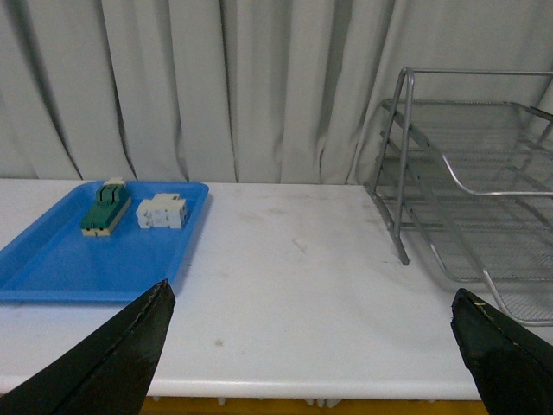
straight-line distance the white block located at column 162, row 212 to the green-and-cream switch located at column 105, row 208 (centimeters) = 10.9
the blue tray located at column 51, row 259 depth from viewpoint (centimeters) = 51.9
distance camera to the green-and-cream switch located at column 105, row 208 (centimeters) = 60.1
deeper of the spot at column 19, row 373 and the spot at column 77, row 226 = spot at column 77, row 226
